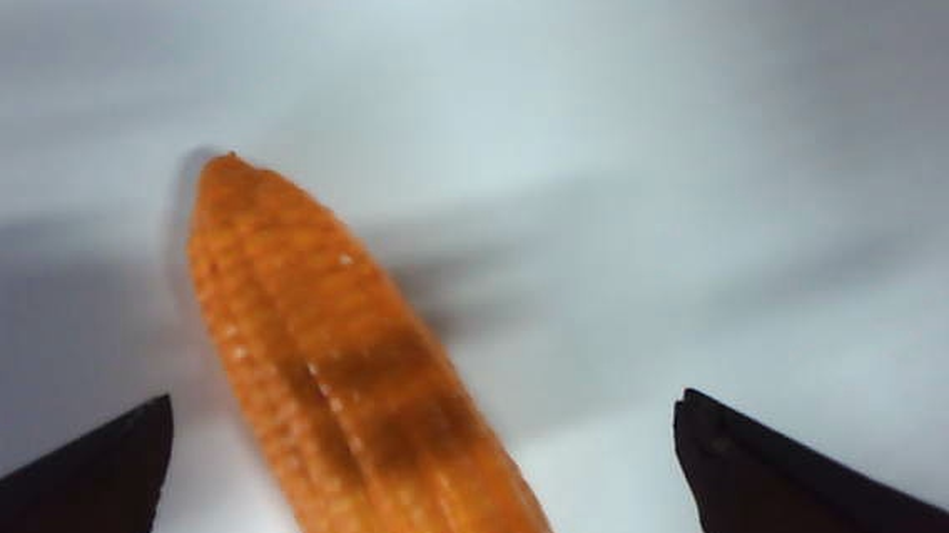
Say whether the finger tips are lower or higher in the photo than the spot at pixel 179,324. lower
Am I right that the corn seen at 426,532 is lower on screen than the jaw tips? yes
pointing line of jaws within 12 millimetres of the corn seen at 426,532 no
